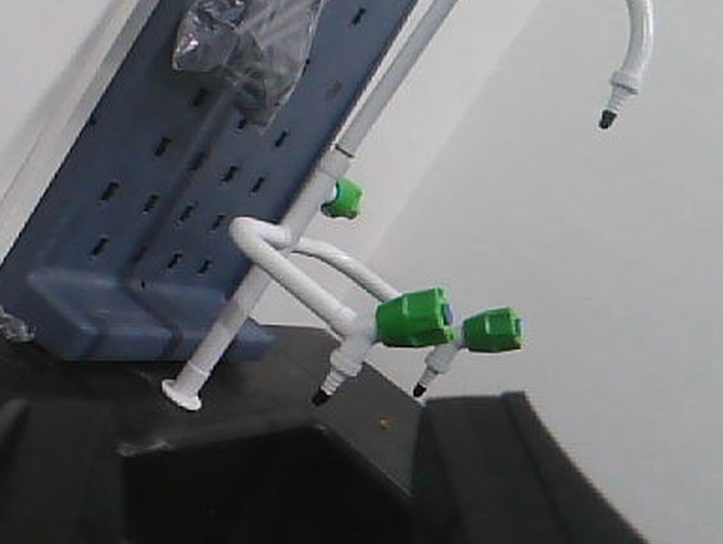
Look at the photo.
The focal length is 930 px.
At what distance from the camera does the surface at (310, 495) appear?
105.2 cm
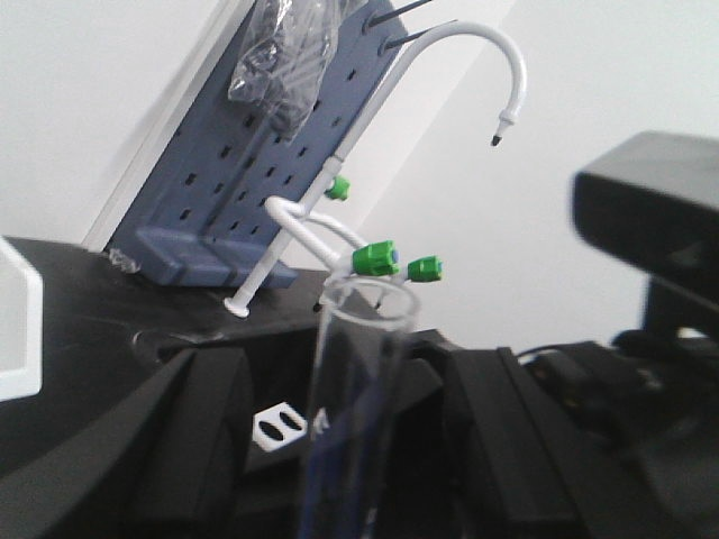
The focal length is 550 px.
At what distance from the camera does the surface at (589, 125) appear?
124.6 cm
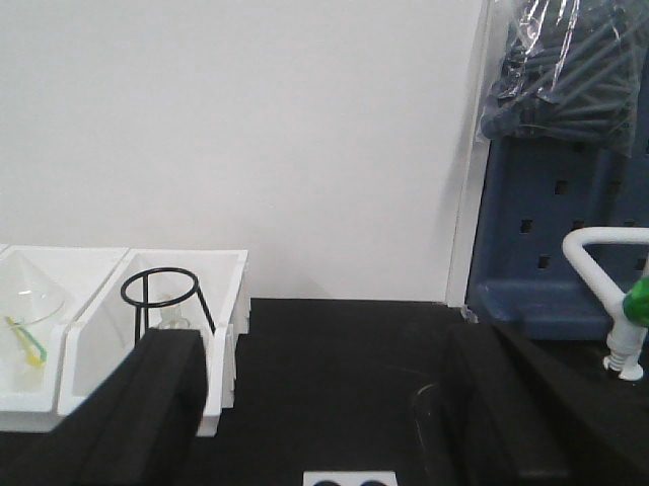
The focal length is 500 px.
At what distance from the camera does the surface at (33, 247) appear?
67.0 cm
